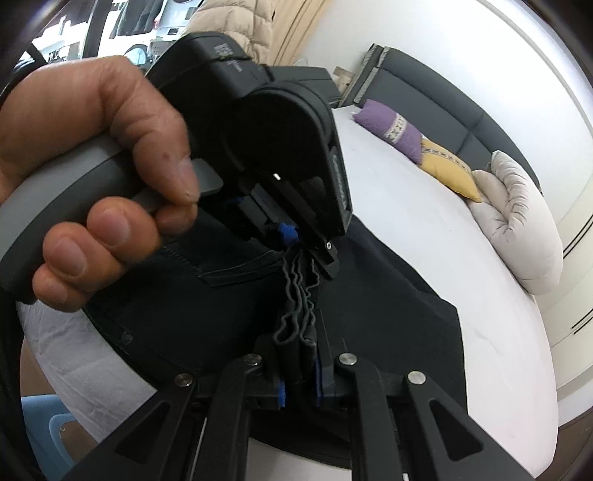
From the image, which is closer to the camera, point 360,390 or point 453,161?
point 360,390

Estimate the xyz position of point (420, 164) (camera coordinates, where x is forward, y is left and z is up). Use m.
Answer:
(1.072, -0.692, 0.494)

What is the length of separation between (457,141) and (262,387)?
2188 mm

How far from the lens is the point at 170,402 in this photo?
5.6 cm

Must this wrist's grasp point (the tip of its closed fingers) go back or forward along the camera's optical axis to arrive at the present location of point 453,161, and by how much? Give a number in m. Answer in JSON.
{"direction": "forward", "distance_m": 0.967}

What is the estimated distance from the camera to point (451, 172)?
105.7 cm

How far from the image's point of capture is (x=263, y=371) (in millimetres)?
77

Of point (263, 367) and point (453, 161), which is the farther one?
point (453, 161)

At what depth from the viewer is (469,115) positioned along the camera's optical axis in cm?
120.9

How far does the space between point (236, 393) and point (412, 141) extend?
1.393 meters

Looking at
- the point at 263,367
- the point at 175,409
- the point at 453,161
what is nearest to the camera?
the point at 175,409

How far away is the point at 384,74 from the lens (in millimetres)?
1339

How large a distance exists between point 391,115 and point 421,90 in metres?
0.716

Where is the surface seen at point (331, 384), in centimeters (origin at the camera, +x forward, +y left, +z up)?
(6.8, -1.2, -4.5)

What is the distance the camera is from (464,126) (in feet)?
4.293

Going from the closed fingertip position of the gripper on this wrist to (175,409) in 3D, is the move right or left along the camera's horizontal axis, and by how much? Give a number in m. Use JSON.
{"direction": "left", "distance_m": 0.040}

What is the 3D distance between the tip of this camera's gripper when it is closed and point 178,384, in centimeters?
7.8

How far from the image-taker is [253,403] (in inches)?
2.57

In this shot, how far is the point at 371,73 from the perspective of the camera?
4.545 ft

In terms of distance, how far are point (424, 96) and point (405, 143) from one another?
0.849m

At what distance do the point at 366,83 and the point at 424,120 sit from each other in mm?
584

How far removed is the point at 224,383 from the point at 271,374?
0.018 meters

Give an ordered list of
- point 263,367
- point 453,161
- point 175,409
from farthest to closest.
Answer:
1. point 453,161
2. point 263,367
3. point 175,409

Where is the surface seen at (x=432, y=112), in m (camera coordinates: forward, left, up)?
(1.375, -1.126, 1.160)

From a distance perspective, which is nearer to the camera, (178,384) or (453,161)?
(178,384)

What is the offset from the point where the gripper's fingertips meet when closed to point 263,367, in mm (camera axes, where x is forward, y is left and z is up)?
(-51, 14, -7)

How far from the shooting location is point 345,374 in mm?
72
